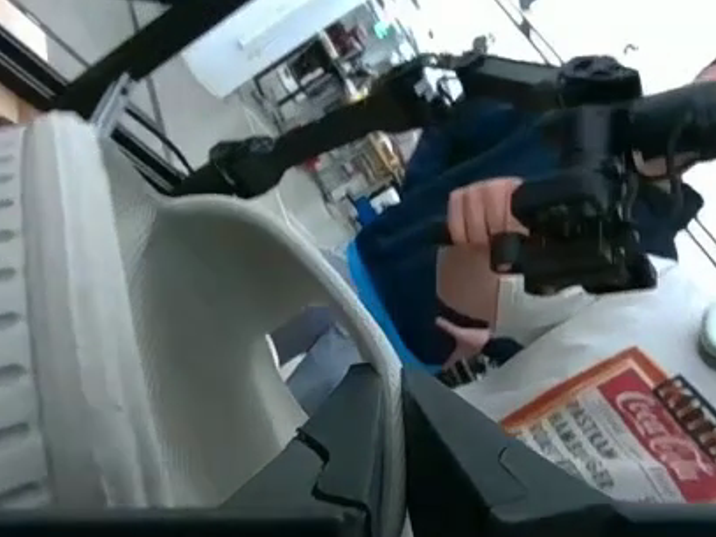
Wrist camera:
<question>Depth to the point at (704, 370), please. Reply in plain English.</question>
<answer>Depth: 760 mm.</answer>
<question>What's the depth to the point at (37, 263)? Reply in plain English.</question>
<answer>Around 79 mm.</answer>
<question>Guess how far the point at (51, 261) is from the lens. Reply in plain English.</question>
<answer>Roughly 79 mm.</answer>
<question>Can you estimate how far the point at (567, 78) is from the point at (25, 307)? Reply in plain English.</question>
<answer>Roughly 606 mm in a straight line.</answer>
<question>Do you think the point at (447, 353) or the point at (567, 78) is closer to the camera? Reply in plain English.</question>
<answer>The point at (567, 78) is the nearer one.</answer>
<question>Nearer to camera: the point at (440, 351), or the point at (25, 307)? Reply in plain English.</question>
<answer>The nearer one is the point at (25, 307).</answer>
